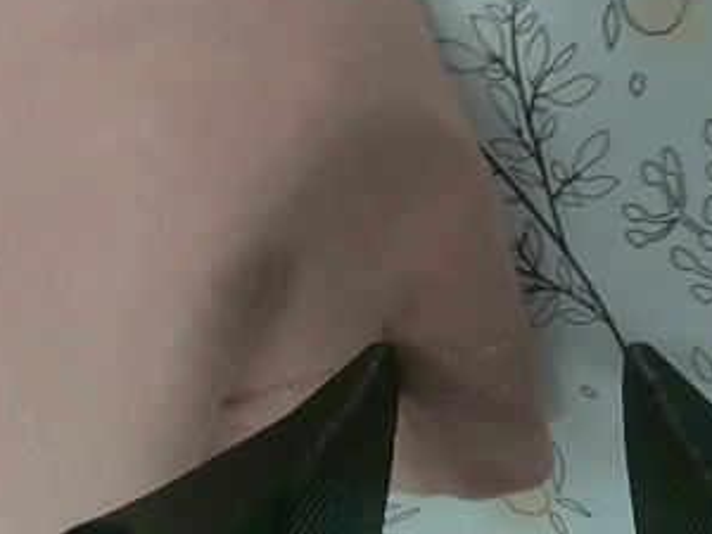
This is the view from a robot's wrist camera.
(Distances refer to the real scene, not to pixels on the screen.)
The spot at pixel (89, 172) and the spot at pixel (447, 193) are 58 millimeters apart.
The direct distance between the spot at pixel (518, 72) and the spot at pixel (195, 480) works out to 72 millimeters.
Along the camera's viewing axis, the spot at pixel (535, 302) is 148 millimeters out.
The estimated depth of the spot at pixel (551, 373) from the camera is 153 millimeters.
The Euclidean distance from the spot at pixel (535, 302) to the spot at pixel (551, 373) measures 14 millimeters.
